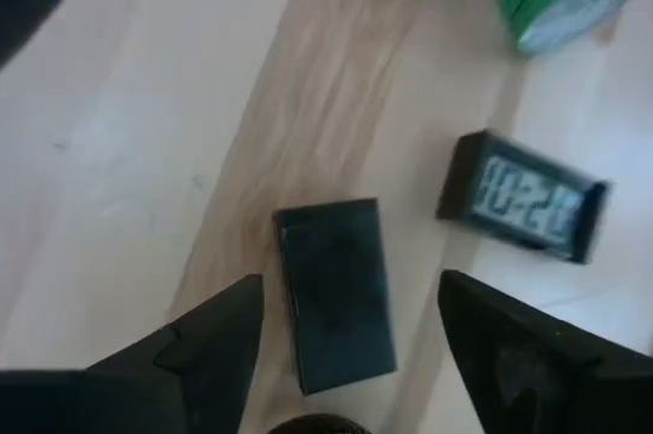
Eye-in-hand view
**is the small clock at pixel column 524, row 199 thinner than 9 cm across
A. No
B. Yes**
B

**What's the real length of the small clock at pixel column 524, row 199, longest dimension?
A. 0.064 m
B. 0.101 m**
A

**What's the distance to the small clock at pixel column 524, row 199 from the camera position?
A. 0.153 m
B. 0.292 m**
A

